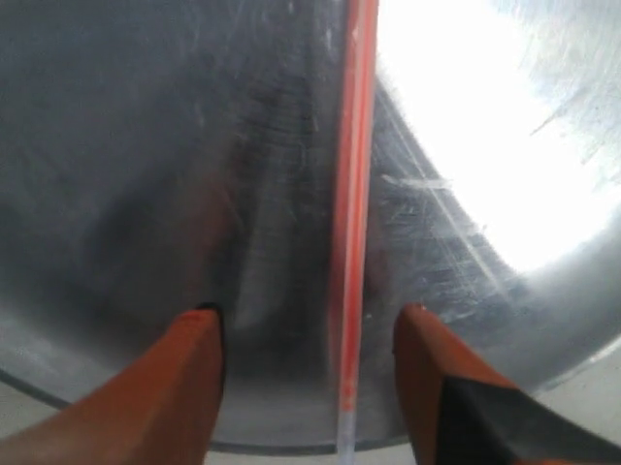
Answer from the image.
Camera distance of the stick at (351, 223), in metres? Leave out the unit.
0.14
Quick one: depth of the spot at pixel (303, 15), in metres? Leave out the unit.
0.12
The stick at (351, 223) from the spot at pixel (445, 82), distance, in metres? Leave out the unit.
0.05
how far away is the spot at pixel (356, 400) from the spot at pixel (94, 363)
Use metres. Leave out the unit.
0.08
